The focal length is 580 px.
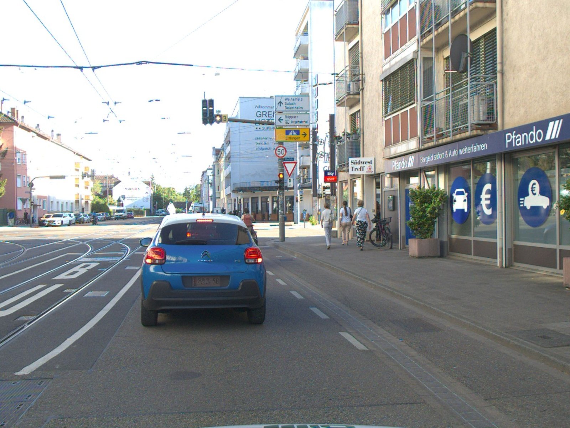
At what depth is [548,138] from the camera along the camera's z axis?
10.7 meters

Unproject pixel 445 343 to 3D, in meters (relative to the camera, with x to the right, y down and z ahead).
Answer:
(1.87, 1.43, 6.70)

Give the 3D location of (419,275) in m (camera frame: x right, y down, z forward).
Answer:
(2.85, 1.23, 12.23)

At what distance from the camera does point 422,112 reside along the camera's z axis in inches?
639

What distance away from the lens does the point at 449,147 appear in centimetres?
1479

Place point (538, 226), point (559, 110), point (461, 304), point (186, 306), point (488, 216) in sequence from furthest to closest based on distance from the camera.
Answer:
1. point (488, 216)
2. point (538, 226)
3. point (559, 110)
4. point (461, 304)
5. point (186, 306)

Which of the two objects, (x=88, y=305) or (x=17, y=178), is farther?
(x=17, y=178)

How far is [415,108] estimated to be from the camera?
54.9 ft

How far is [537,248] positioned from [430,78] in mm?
6402

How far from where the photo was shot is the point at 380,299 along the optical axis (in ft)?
33.2

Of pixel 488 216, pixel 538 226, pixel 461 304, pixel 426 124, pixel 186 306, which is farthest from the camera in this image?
pixel 426 124

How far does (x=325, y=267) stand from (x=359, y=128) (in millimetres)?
10403

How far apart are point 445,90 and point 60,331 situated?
36.3 ft

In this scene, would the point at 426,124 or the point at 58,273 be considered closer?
the point at 58,273

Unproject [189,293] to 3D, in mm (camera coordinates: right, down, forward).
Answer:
(-1205, 953, 7267)

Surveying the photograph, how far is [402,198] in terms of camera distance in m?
19.4

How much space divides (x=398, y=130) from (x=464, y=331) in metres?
11.5

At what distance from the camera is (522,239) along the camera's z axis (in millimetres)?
12688

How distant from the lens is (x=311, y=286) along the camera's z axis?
478 inches

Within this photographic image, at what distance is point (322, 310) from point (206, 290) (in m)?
2.59

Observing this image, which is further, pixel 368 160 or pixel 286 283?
pixel 368 160

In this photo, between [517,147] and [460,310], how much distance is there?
486 centimetres

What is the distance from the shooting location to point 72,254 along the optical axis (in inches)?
809
